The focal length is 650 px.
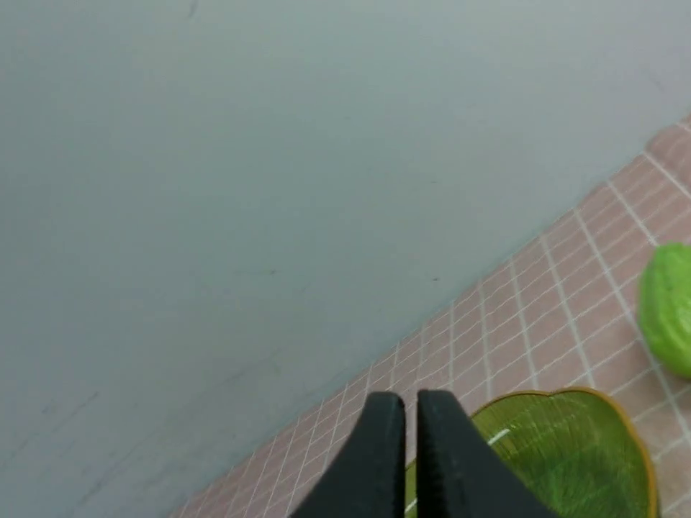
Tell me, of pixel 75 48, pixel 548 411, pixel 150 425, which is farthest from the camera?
pixel 150 425

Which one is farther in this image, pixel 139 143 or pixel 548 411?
pixel 139 143

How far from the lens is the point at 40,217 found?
71.4 cm

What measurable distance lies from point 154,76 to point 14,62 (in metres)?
0.126

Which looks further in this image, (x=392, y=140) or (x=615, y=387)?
(x=392, y=140)

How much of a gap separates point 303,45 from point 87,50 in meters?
0.201

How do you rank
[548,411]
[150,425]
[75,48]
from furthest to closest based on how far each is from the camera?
1. [150,425]
2. [75,48]
3. [548,411]

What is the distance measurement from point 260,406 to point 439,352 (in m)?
0.270

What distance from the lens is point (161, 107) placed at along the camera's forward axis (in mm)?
669

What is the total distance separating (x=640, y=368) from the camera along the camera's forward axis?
46.8 cm

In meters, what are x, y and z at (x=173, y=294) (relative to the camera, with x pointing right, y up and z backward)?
(-0.199, -0.042, -0.775)

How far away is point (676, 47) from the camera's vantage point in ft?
2.138

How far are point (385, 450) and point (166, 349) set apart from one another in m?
0.757

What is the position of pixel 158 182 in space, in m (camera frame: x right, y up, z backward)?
(-0.196, 0.081, -0.706)

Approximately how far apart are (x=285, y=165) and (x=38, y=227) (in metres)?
0.269

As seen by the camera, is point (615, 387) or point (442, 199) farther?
point (442, 199)

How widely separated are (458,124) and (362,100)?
107 mm

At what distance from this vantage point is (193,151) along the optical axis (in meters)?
0.695

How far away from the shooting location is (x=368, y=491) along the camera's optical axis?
81 millimetres

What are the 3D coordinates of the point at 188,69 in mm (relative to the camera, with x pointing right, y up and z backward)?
(-153, 185, -654)

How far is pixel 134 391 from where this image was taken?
83.8cm

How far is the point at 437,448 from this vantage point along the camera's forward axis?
92 millimetres

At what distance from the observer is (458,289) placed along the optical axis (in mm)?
803
